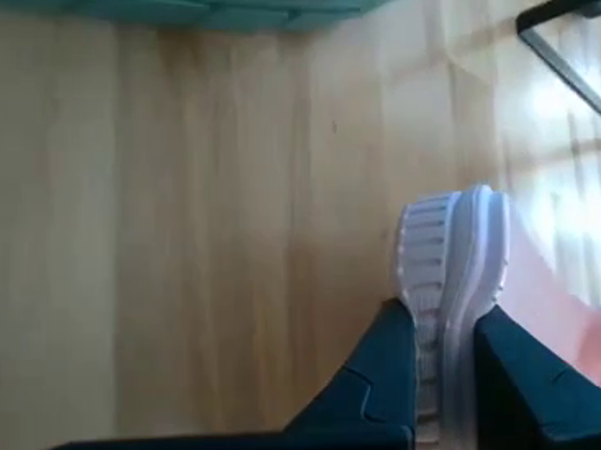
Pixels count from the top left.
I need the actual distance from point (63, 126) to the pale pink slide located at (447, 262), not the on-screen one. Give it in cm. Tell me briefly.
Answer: Going straight from point (63, 126) to the pale pink slide located at (447, 262) covers 8.0 cm.
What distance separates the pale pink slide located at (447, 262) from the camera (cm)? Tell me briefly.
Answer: The depth of the pale pink slide located at (447, 262) is 10.0 cm.
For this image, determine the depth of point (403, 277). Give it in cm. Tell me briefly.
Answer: Point (403, 277) is at a depth of 10.3 cm.
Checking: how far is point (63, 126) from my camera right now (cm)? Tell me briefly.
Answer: The range from the camera to point (63, 126) is 11.3 cm.
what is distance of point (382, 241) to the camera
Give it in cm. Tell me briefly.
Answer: The estimated depth of point (382, 241) from the camera is 17.0 cm.
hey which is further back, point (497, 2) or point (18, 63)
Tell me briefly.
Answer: Between point (497, 2) and point (18, 63), the one lying at greater depth is point (497, 2).
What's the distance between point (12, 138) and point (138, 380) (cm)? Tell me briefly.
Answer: Measured in 3D, the distance from point (12, 138) to point (138, 380) is 5.1 cm.
